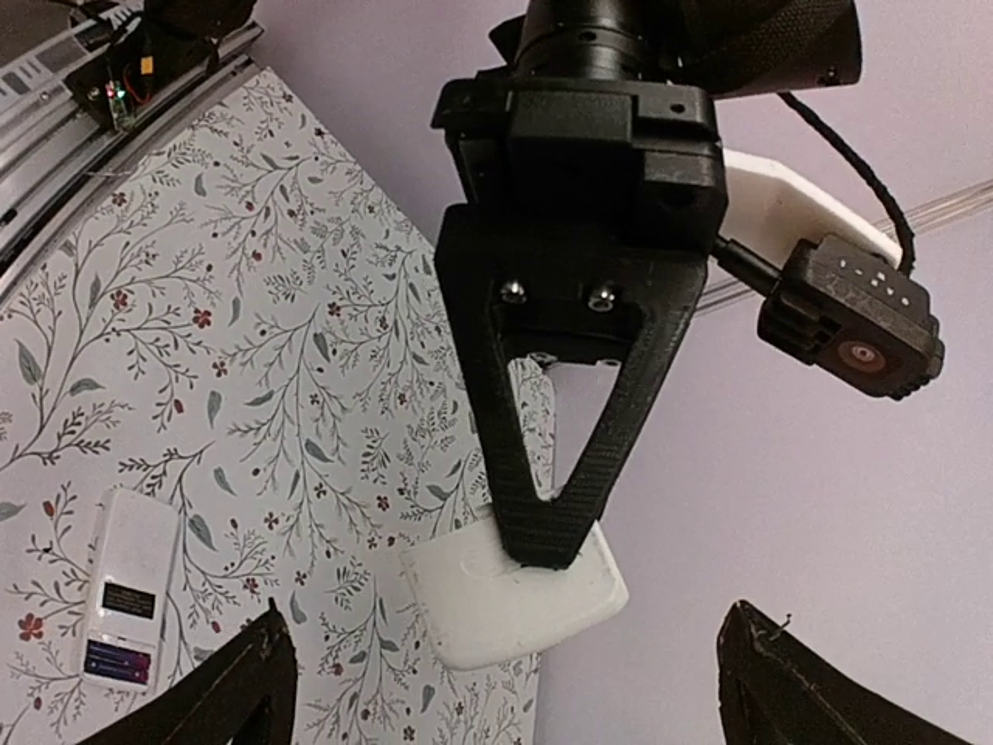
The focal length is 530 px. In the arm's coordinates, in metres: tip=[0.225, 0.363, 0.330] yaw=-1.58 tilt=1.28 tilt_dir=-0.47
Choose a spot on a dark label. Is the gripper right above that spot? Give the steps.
Dark label: pixel (129, 601)
Where the gripper would land: (94, 618)
Error right in the picture ≈ 0.021 m
Error up in the picture ≈ 0.017 m
Picture right, in the arm's axes = (cos(yaw), sin(yaw)) = (cos(-1.58), sin(-1.58)) = (-0.009, -1.000)
Picture up, in the arm's axes = (-sin(yaw), cos(yaw)) = (1.000, -0.009)
Move = error right × picture right + error up × picture up = 0.021 × (-0.009, -1.000) + 0.017 × (1.000, -0.009) = (0.017, -0.021) m
Goal = tip + move = (0.225, 0.363) + (0.017, -0.021) = (0.242, 0.342) m
Length of the move = √(0.017² + (-0.021)²) = 0.027 m
Lined up (within 0.02 m)? 0.027 ≥ 0.02, so no
